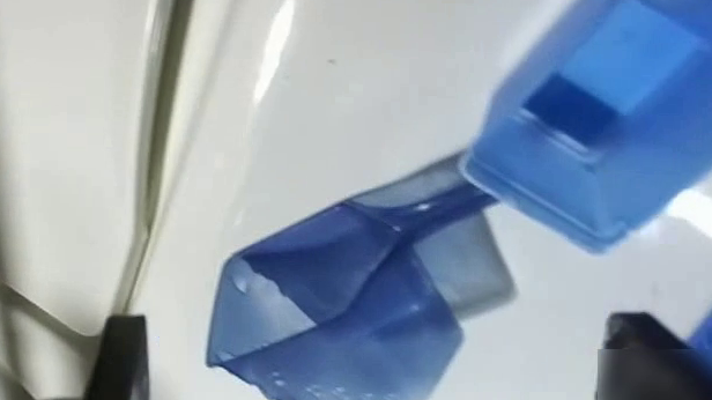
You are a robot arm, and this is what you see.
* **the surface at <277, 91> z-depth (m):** 0.33
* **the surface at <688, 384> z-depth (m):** 0.14
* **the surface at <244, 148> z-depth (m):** 0.35
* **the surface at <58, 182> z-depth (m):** 0.40
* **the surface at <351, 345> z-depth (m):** 0.38
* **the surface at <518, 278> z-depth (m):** 0.38
